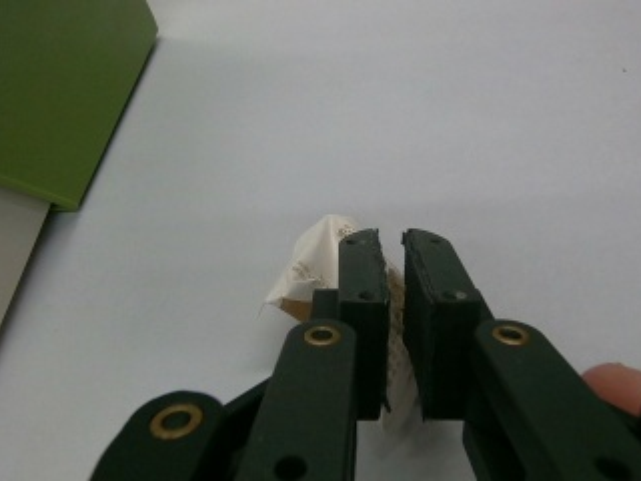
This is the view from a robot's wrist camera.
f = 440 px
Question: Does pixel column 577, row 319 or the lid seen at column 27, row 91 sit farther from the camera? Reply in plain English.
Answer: That would be the lid seen at column 27, row 91.

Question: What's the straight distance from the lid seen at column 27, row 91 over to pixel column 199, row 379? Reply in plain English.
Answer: About 106 millimeters, straight-line.

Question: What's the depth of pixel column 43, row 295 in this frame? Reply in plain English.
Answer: The depth is 149 millimeters.

